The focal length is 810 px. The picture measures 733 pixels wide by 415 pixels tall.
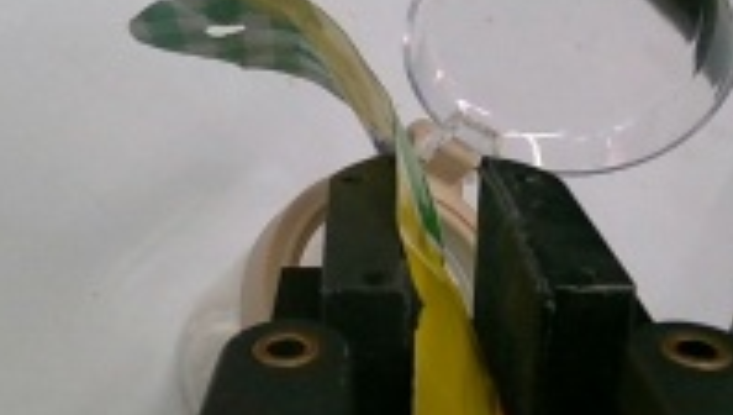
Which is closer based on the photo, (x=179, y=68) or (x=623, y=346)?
(x=623, y=346)

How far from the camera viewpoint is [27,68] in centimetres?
28.8

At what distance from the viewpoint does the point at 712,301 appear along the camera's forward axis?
1.286 feet

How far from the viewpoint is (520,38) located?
0.209m

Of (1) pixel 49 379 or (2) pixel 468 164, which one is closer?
(2) pixel 468 164

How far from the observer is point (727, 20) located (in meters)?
0.180

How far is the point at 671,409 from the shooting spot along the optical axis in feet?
0.221

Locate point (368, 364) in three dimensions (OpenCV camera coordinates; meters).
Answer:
(0.000, 0.016, 0.083)

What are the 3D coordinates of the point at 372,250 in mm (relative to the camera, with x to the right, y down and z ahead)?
(1, 5, 90)

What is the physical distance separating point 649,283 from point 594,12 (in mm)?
213

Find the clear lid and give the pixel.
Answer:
(575, 31)

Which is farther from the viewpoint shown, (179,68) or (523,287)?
(179,68)

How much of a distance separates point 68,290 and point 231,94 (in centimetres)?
10.2

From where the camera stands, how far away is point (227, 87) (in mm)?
322

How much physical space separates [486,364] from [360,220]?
0.075 feet

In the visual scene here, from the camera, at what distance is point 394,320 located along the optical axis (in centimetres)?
8.2

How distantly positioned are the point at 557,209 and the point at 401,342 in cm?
2.6

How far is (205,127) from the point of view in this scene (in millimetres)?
311
